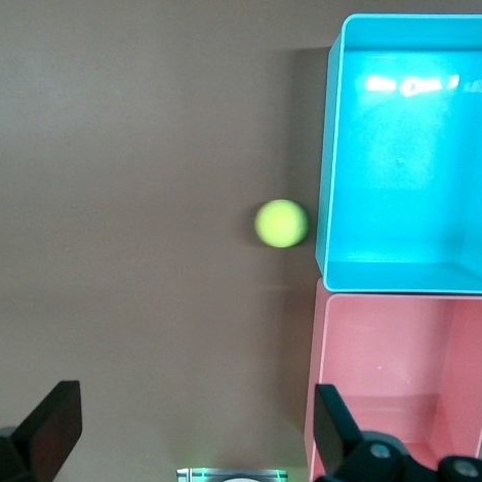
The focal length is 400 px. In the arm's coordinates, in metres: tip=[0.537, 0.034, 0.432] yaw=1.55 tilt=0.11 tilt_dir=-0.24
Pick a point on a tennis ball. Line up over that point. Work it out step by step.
Tennis ball: pixel (280, 223)
Spot straight below the gripper: (224, 221)
Gap right in the picture ~ 0.078 m
Gap up in the picture ~ 0.004 m
Picture right, in the arm's axes = (cos(yaw), sin(yaw)) = (cos(1.55), sin(1.55)) = (0.021, 1.000)
Picture up, in the arm's axes = (-sin(yaw), cos(yaw)) = (-1.000, 0.021)
Move = gap right * picture right + gap up * picture up = 0.078 * (0.021, 1.000) + 0.004 * (-1.000, 0.021) = (-0.002, 0.078) m
Goal = tip + move = (0.537, 0.034) + (-0.002, 0.078) = (0.535, 0.112) m
Distance to move = sqrt((-0.002)**2 + 0.078**2) = 0.078 m
Lined up before the move (within 0.02 m)? 0.078 >= 0.02, so no
